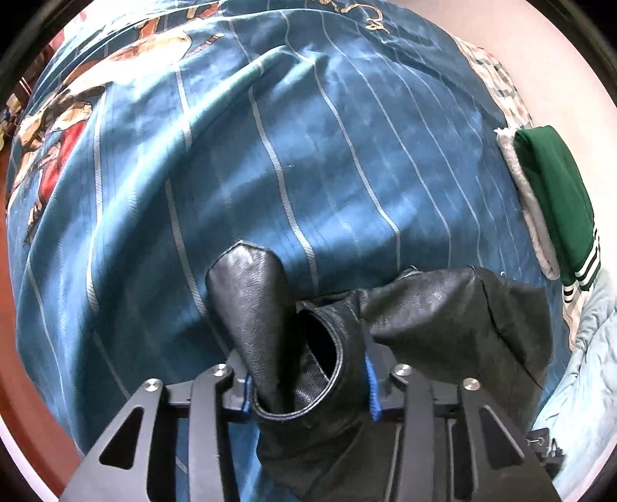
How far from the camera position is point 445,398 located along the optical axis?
61 mm

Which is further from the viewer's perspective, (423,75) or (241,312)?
(423,75)

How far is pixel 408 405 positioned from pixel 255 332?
58 millimetres

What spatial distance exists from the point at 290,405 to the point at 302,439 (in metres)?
0.016

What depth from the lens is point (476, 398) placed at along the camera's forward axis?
0.176ft

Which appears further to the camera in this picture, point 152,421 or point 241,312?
point 241,312

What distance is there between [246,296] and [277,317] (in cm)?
1.4

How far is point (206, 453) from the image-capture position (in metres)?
0.042

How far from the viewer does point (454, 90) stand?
264 millimetres

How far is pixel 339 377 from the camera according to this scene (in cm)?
7.8

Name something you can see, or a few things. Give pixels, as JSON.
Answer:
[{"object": "blue striped bedspread", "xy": [270, 155]}, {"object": "black leather garment", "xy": [444, 317]}]

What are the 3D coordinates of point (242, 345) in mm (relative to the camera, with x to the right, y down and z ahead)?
(-25, 31, 83)

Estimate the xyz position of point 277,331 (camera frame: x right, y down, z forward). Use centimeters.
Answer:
(-1.2, 2.6, 8.5)

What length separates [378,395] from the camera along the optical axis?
0.222 ft

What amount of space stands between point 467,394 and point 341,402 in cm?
4.7

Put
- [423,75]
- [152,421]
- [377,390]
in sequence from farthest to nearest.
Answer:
1. [423,75]
2. [377,390]
3. [152,421]

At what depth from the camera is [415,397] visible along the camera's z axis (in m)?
0.060

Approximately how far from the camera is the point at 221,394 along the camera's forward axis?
2.65 inches
